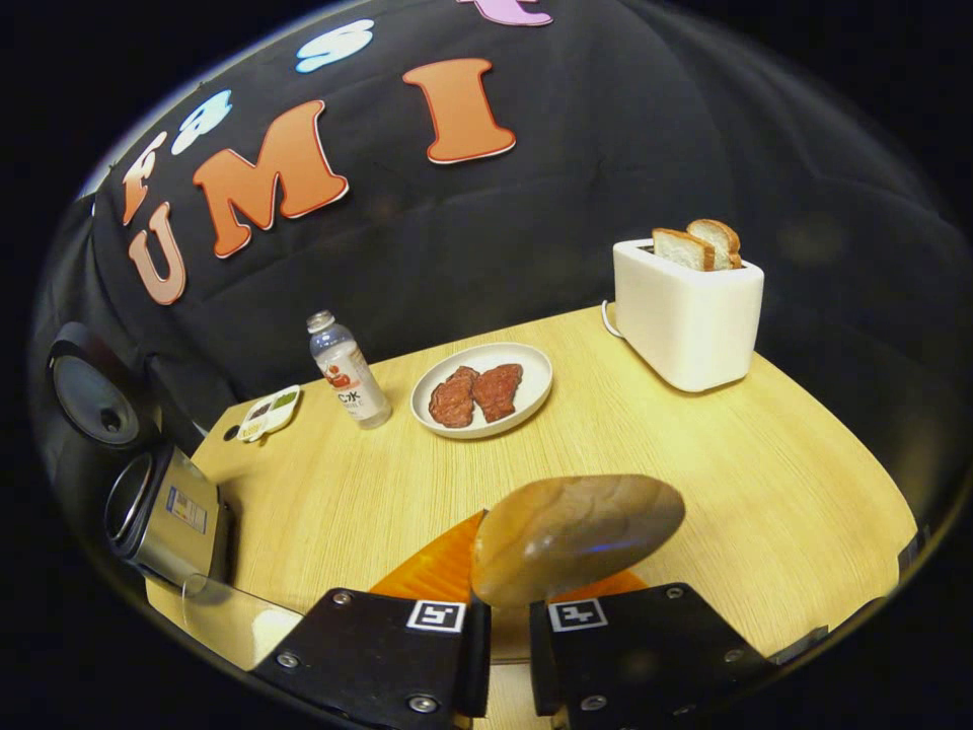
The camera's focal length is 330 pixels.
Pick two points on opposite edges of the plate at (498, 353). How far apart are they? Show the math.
Actual span ≈ 19.8 cm
Opposite edges: (412, 411), (551, 371)
Span in pixels = √((551 − 412)² + (411 − 371)²) = 145 px
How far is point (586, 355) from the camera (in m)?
0.467
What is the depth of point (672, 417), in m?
0.316
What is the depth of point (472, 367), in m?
0.497
